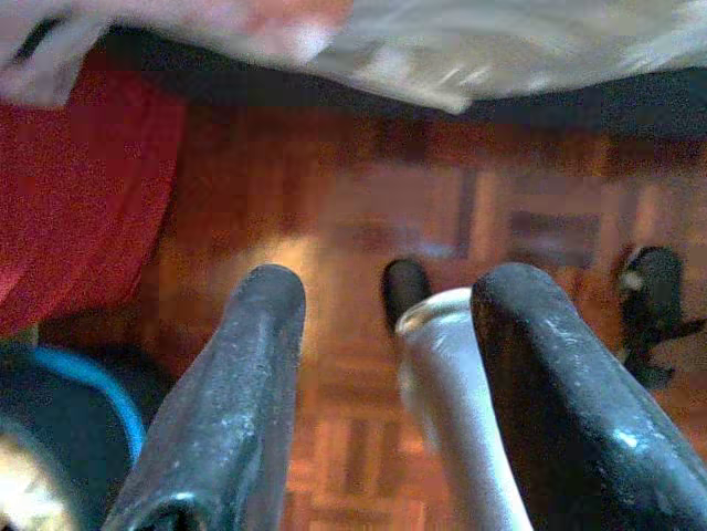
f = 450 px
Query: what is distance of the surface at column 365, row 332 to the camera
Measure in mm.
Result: 687 millimeters
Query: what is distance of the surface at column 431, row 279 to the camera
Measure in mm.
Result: 675 millimeters
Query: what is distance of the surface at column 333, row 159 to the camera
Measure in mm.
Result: 671 millimeters
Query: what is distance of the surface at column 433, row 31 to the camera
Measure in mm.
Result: 316 millimeters
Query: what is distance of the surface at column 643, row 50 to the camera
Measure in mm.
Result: 302 millimeters
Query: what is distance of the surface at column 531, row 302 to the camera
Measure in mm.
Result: 80 millimeters
